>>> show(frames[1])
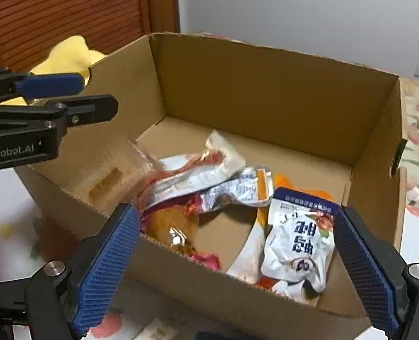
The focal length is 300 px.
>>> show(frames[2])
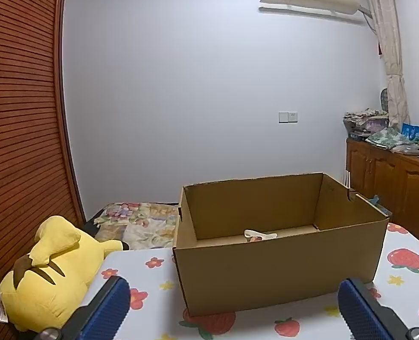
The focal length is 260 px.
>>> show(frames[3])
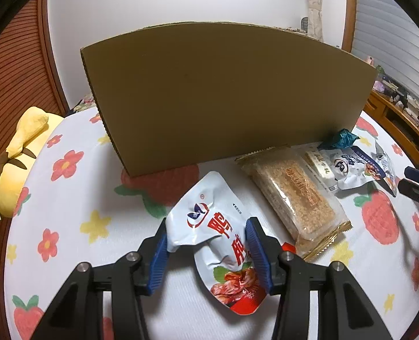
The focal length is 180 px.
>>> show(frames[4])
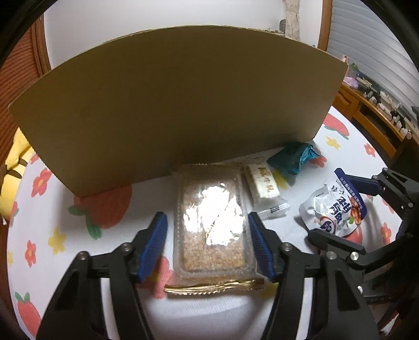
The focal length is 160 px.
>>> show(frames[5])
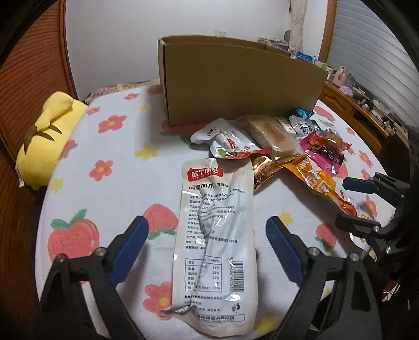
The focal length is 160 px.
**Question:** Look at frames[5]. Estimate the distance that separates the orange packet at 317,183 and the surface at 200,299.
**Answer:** 17.2 cm

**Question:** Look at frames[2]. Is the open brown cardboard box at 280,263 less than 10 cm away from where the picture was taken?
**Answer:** nope

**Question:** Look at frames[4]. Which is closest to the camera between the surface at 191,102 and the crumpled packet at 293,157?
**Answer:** the surface at 191,102

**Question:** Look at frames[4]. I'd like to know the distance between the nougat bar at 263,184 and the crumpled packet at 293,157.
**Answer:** 5.2 cm

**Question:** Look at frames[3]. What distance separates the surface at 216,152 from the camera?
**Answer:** 16.3 cm

